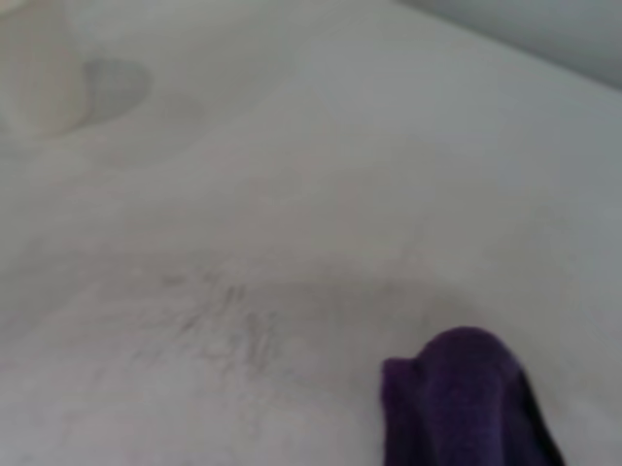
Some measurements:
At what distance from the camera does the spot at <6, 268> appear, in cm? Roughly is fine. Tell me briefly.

The spot at <6, 268> sits 31 cm from the camera.

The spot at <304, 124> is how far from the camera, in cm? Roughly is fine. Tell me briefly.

The spot at <304, 124> appears at a camera distance of 37 cm.

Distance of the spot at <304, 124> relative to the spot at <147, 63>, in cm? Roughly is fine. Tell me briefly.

The straight-line distance between the spot at <147, 63> and the spot at <304, 124> is 14 cm.

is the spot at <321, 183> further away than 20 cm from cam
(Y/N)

Y

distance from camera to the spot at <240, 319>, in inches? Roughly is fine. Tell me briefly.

The camera is separated from the spot at <240, 319> by 11 in.

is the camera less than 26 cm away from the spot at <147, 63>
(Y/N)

N

